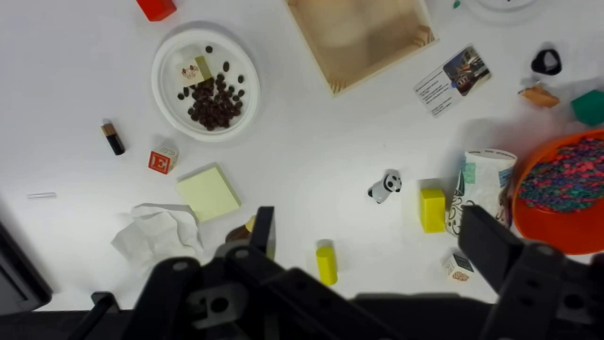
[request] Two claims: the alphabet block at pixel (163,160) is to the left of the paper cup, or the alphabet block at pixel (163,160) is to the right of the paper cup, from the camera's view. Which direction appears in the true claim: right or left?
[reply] left
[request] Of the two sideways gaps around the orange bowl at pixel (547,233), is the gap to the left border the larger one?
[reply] yes
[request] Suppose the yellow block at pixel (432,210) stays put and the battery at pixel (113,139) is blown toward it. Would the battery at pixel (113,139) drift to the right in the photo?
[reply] yes
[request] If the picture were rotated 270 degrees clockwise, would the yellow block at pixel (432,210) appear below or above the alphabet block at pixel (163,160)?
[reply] above
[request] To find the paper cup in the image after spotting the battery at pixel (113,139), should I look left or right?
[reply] right
